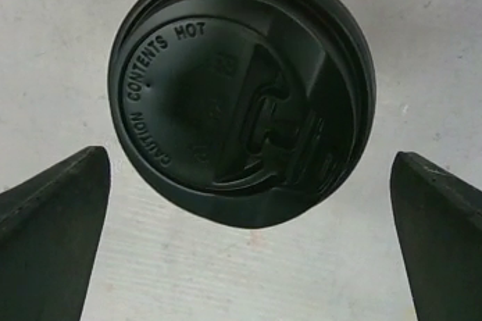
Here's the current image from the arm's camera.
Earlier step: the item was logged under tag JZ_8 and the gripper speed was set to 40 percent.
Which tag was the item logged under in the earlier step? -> JZ_8
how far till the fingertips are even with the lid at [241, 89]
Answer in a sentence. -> Measured along the approach axis, the fingertips are short of the lid at [241, 89] by 2.2cm.
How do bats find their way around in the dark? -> Many bats make high-pitched sounds and listen for the echoes.
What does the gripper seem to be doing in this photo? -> It seems to be moving in to pick up the object in front of it, or to have just let it go.
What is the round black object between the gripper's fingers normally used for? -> Covering a hot drink
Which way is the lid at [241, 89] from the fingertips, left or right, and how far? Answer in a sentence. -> The arm's lateral step to align the jaws with the lid at [241, 89] is 0.2cm left.
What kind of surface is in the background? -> A pale, slightly marked flat surface
